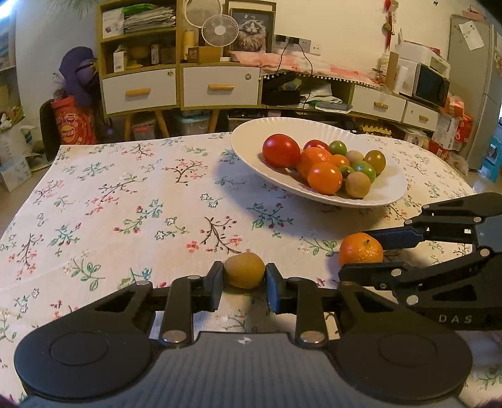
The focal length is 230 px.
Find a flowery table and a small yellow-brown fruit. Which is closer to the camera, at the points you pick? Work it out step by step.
Flowery table: at (125, 201), depth ≈ 21.7 cm
Small yellow-brown fruit: at (245, 275), depth ≈ 14.4 cm
Comparison: 14.4 < 21.7
Closer: small yellow-brown fruit
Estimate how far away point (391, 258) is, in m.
0.174
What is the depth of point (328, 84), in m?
1.082
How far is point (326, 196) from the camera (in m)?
0.190
